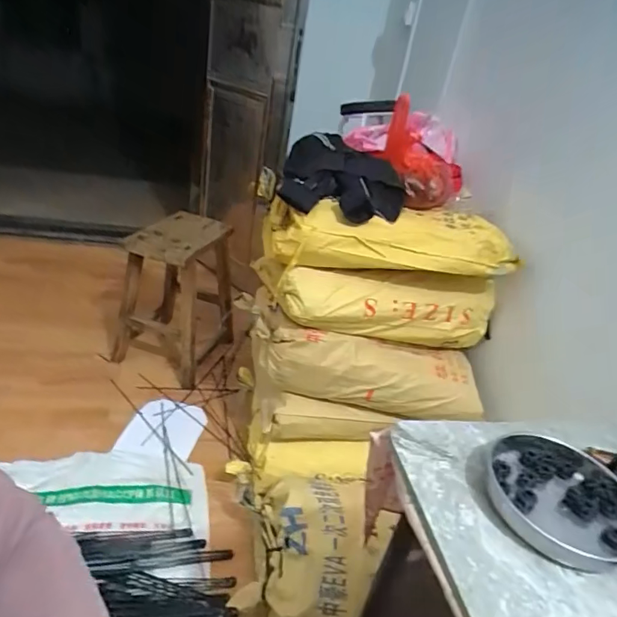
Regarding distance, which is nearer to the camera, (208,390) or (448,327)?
(448,327)

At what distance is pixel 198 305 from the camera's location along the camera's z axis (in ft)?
6.807

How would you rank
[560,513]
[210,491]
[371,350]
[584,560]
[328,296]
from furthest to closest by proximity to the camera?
[210,491] > [371,350] > [328,296] > [560,513] > [584,560]

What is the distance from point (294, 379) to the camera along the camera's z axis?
1.232 meters

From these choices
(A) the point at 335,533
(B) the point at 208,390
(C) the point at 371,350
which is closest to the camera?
(A) the point at 335,533

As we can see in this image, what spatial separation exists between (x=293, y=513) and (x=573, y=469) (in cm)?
69.1

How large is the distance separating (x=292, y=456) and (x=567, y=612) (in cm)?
98.8

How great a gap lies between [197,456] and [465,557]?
1209 mm

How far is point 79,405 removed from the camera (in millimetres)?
1604

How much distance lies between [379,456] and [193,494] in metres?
0.927

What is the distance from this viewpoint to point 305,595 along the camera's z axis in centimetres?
89.9

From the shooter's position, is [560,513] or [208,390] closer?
[560,513]

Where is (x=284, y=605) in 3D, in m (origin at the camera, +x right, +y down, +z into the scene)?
(-0.048, 0.581, 0.900)

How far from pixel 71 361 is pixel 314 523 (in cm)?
131.9

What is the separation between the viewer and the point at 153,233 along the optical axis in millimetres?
1682

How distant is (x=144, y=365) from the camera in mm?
1856

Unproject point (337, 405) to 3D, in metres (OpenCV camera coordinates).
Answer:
(0.080, 0.265, 1.264)

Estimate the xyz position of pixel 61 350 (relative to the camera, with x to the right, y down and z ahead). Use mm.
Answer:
(-1036, 178, 1930)

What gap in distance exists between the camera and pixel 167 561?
1.141 meters

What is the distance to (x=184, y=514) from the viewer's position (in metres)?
1.243

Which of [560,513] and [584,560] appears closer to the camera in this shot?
[584,560]

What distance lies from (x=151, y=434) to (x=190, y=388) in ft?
0.934

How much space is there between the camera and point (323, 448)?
4.306 feet
